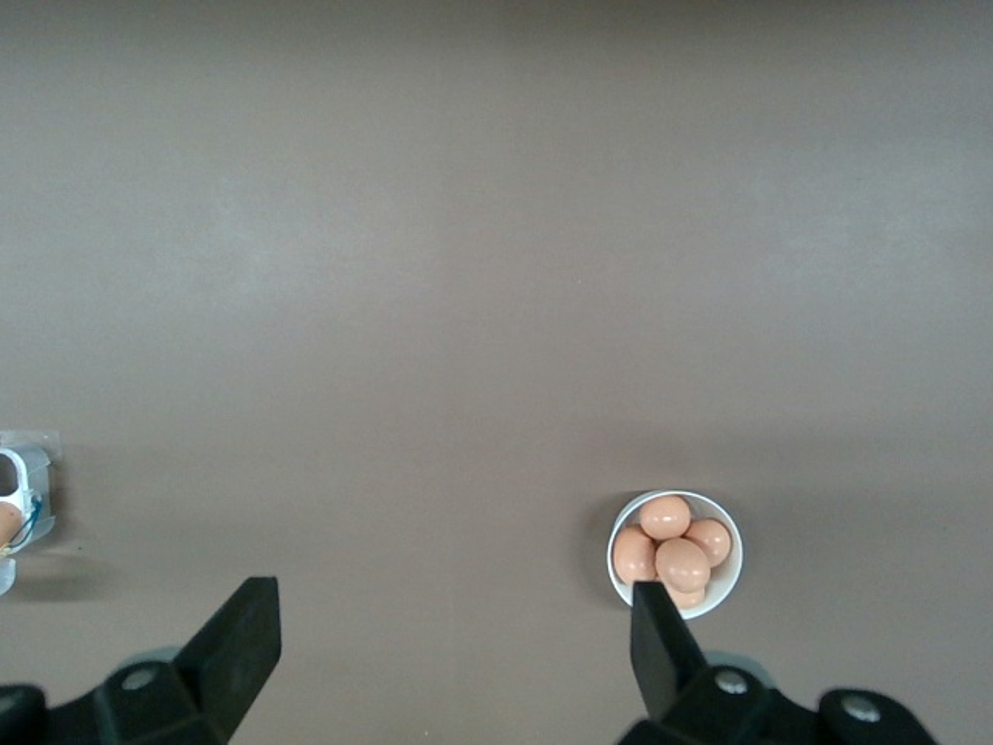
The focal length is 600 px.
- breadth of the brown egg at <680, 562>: 4.3 centimetres
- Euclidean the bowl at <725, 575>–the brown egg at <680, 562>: 6.0 centimetres
